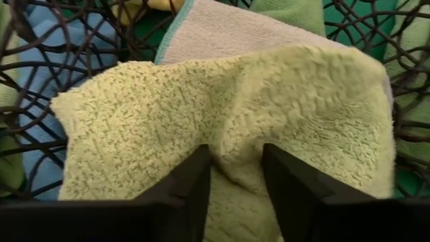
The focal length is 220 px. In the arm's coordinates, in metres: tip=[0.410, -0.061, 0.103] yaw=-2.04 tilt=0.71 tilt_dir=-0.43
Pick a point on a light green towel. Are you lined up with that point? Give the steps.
Light green towel: pixel (228, 128)
Spot straight below the gripper: (235, 157)
Error right in the image ≈ -0.004 m
Error up in the image ≈ 0.010 m
Image right, in the arm's axes = (cos(yaw), sin(yaw)) = (cos(-2.04), sin(-2.04)) = (-0.452, -0.892)
Image up, in the arm's axes = (-sin(yaw), cos(yaw)) = (0.892, -0.452)
Move = error right × image right + error up × image up = -0.004 × (-0.452, -0.892) + 0.010 × (0.892, -0.452) = (0.011, -0.001) m
Goal = tip + move = (0.410, -0.061) + (0.011, -0.001) = (0.421, -0.062) m
Length of the move = √(0.011² + (-0.001)²) = 0.011 m
Lined up (within 0.02 m)? 0.011 < 0.02, so yes
